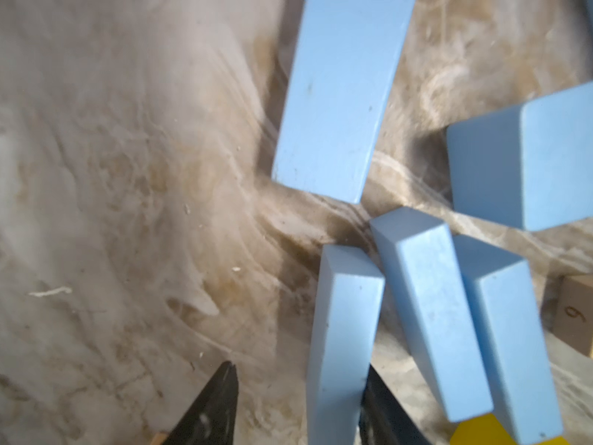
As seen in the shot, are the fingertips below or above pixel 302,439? Above
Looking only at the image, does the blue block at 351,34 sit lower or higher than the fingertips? Higher
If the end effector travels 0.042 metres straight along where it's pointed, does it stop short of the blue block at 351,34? No
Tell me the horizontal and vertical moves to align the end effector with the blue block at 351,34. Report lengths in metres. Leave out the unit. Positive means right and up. [+0.014, +0.101]
